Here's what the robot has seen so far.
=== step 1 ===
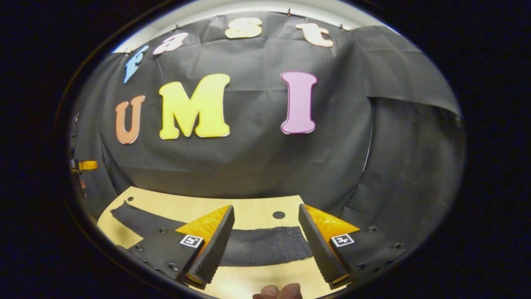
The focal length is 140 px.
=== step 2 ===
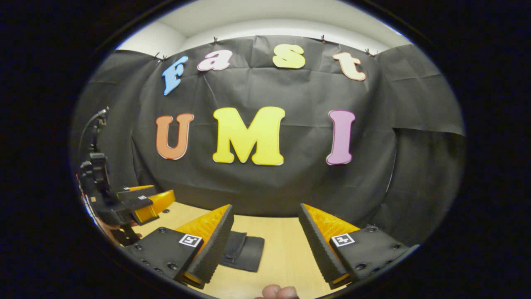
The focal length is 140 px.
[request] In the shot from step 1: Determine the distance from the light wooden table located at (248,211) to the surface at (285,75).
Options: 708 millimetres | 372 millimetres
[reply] 708 millimetres
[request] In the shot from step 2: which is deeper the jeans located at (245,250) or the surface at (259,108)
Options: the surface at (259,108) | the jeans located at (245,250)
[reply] the surface at (259,108)
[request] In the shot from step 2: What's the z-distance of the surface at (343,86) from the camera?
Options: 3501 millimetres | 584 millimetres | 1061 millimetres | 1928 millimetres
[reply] 584 millimetres
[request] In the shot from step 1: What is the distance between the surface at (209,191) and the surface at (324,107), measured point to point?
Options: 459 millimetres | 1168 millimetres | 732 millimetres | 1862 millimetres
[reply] 732 millimetres
